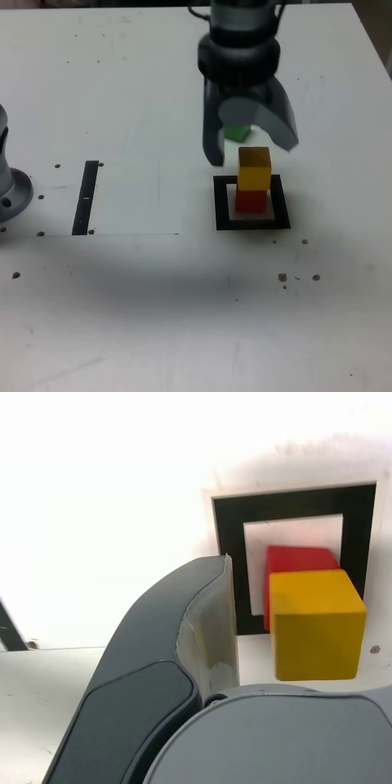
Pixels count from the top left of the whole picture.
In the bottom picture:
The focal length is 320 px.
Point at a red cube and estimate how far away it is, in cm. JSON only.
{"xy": [300, 560], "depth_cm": 18.9}
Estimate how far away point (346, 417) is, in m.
0.169
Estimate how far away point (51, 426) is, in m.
0.178
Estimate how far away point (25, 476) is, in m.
0.192
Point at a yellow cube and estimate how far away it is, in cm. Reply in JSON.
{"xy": [315, 625], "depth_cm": 14.3}
